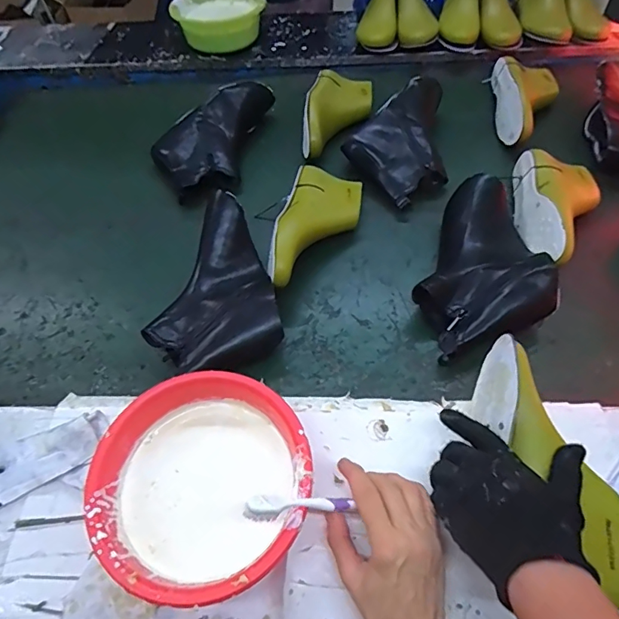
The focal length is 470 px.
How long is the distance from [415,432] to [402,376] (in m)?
0.087

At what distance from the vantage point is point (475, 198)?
2.140 ft

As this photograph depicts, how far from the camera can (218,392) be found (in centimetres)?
46.2

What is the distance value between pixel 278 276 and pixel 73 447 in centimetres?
29.9

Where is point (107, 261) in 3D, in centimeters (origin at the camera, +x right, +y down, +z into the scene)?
(-29.6, -7.0, 68.3)

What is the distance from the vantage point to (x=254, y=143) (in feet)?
2.798

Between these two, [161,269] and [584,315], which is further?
[161,269]

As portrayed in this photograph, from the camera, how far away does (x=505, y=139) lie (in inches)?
31.08

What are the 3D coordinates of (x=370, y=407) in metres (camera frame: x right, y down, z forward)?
(0.067, 0.107, 0.511)

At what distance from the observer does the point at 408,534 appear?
382mm

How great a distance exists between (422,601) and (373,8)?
3.363ft

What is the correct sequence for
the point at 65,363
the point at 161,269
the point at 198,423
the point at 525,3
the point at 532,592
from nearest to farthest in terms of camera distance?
the point at 532,592 → the point at 198,423 → the point at 65,363 → the point at 161,269 → the point at 525,3

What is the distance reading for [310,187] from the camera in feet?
2.246

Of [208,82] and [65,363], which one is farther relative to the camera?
[208,82]

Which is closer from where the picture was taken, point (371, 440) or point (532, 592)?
point (532, 592)

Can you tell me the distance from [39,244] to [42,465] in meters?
0.383

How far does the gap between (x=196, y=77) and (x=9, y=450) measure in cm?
79.2

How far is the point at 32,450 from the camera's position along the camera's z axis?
48.4cm

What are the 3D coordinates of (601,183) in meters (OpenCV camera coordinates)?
(0.466, -0.201, 0.743)

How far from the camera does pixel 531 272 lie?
1.846ft

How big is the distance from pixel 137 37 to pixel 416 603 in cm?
121.1

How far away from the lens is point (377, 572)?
14.80 inches

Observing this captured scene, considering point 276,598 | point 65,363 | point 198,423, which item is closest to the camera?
point 276,598
